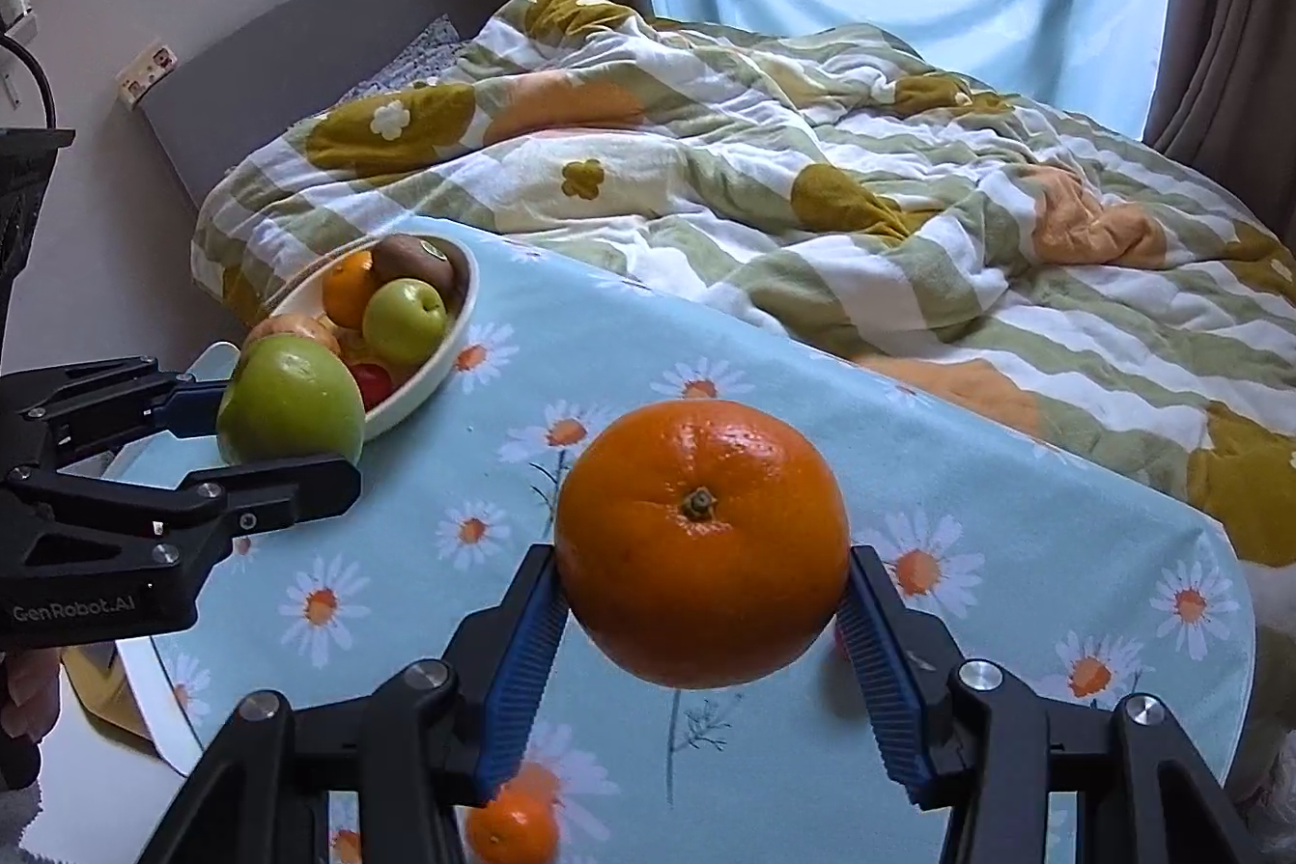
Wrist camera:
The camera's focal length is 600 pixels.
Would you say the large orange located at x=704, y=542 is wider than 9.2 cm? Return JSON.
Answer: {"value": false}
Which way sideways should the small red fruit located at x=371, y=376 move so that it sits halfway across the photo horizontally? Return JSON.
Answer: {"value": "right"}
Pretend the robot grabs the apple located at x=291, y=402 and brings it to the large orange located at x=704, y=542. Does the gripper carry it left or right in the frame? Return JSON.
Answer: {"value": "right"}
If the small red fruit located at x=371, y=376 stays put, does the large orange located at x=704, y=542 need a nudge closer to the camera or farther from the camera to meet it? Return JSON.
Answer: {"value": "farther"}
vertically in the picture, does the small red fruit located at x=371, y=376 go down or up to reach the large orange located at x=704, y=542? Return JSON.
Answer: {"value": "down"}
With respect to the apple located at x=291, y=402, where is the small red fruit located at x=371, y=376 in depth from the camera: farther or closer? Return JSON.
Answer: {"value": "farther"}
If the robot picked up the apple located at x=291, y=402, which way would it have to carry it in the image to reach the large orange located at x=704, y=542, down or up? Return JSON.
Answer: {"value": "down"}
